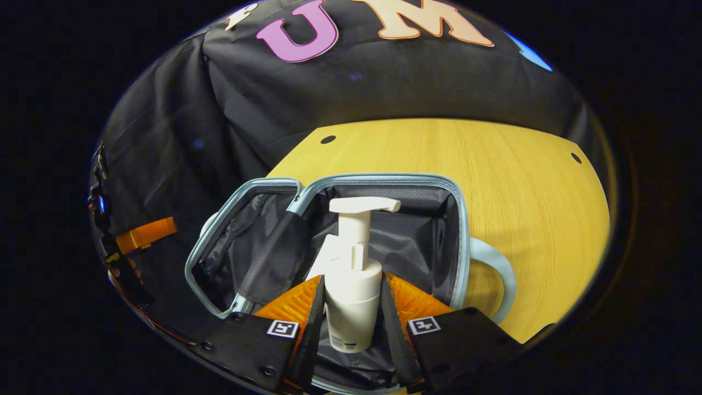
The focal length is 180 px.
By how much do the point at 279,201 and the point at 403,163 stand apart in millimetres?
301

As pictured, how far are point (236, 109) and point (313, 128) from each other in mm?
438

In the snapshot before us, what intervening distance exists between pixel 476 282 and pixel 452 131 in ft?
1.535

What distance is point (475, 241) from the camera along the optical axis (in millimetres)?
197

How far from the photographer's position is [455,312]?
61 millimetres

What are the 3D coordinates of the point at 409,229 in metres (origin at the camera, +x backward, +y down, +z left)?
(-0.248, 0.045, -0.087)

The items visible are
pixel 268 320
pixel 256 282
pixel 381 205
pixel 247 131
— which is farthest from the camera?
pixel 247 131

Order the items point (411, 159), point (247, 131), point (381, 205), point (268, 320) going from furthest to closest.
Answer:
point (247, 131) → point (411, 159) → point (381, 205) → point (268, 320)

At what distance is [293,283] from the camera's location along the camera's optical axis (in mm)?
227

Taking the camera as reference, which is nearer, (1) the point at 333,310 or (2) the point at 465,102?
(1) the point at 333,310

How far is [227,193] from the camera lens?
0.747 meters

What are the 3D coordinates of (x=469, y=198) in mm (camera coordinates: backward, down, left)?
(-270, -8, -219)

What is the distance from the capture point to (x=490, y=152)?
327 mm

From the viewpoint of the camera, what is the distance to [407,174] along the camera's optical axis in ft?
0.787

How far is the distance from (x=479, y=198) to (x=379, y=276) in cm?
27.1

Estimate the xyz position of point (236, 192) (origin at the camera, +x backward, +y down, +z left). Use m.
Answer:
(-0.385, -0.029, 0.297)

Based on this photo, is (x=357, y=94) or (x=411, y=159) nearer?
(x=411, y=159)

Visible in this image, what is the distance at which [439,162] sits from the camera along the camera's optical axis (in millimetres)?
353

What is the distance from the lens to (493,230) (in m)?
0.214

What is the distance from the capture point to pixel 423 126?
47.8 centimetres

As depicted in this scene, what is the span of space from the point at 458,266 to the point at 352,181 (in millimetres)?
208

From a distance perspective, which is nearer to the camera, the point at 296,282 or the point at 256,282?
the point at 256,282

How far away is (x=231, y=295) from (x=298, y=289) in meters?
0.273
